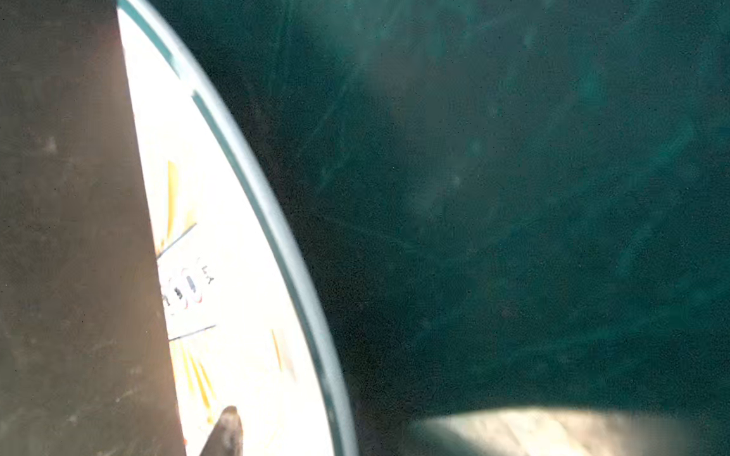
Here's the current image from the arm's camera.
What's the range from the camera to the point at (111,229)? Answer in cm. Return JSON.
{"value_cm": 7.7}

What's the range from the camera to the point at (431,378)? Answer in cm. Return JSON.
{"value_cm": 8.1}

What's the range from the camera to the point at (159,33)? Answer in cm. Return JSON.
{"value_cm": 6.9}

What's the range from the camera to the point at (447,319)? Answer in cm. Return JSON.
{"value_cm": 7.4}

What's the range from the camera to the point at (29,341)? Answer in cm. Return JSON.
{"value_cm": 7.3}

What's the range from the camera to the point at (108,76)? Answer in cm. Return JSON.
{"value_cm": 6.5}

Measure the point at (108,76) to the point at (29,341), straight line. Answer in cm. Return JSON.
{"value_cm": 5.0}

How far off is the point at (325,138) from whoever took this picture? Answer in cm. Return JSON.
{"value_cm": 7.4}

